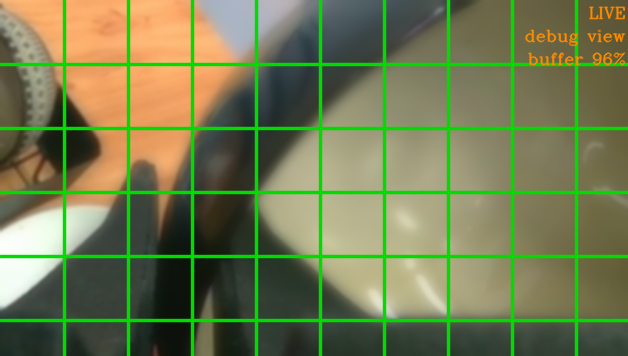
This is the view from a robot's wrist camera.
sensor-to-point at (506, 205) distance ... 16 cm
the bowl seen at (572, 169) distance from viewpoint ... 16 cm
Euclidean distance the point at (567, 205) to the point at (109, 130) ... 54 cm
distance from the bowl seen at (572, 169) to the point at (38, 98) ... 38 cm
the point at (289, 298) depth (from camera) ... 9 cm
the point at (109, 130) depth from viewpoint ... 65 cm
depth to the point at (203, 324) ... 11 cm
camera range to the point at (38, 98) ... 46 cm
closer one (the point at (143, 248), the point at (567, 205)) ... the point at (143, 248)
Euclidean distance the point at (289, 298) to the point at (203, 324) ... 2 cm
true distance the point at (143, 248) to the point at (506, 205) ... 8 cm
